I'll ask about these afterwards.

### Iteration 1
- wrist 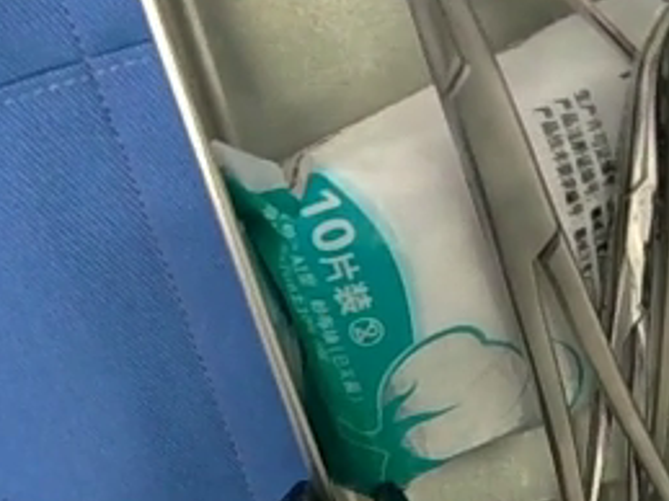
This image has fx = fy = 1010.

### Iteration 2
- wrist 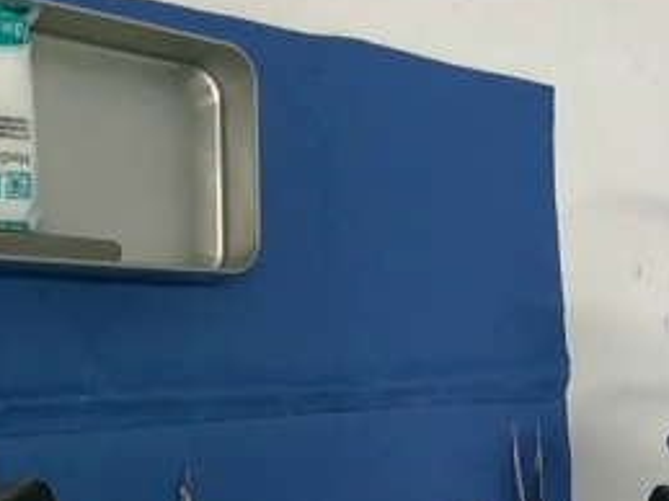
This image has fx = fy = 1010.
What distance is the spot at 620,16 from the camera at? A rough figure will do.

I'd estimate 58 centimetres.

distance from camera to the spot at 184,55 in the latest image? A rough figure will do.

The depth is 41 centimetres.

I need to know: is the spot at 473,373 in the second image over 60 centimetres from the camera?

No.

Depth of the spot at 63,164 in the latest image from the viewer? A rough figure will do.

About 38 centimetres from the camera.

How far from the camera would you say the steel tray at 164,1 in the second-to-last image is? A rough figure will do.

Depth: 13 centimetres.

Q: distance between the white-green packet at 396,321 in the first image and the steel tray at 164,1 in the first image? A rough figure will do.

My estimate is 5 centimetres.

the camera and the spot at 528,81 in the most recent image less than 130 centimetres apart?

Yes.

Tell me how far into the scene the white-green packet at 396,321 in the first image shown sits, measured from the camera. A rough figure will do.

Approximately 12 centimetres.

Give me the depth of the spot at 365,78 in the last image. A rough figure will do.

Looks like 47 centimetres.

